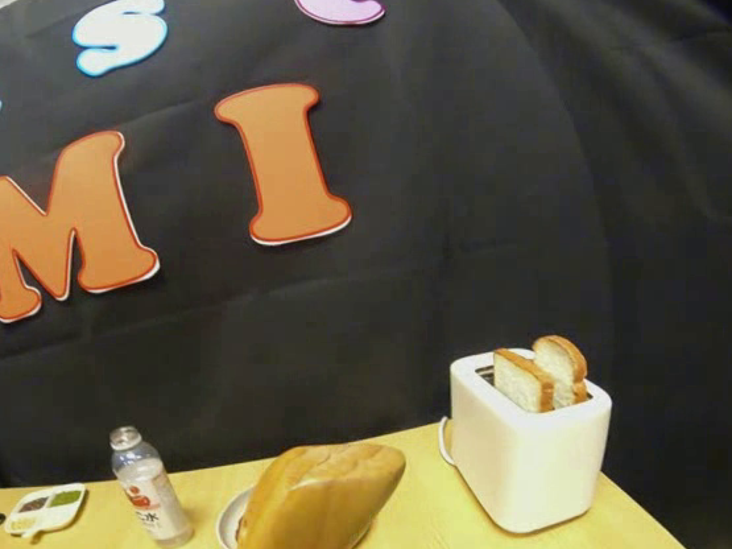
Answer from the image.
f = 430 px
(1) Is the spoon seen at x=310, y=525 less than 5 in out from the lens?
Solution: Yes
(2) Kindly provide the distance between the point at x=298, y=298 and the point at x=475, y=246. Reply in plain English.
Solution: The point at x=298, y=298 and the point at x=475, y=246 are 11.7 in apart.
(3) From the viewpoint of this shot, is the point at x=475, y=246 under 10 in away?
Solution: No
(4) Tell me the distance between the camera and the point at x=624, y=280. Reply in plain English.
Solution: The range from the camera to the point at x=624, y=280 is 27.1 in.
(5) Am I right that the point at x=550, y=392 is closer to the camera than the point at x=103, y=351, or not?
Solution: Yes
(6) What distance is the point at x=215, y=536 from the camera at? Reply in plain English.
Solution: The distance between the lens and the point at x=215, y=536 is 15.6 in.
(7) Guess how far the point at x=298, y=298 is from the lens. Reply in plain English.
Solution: From the viewpoint of this photo, the point at x=298, y=298 is 25.5 in away.
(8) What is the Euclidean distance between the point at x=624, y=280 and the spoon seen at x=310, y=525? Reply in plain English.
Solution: A string stretched from the point at x=624, y=280 to the spoon seen at x=310, y=525 would measure 31.3 in.
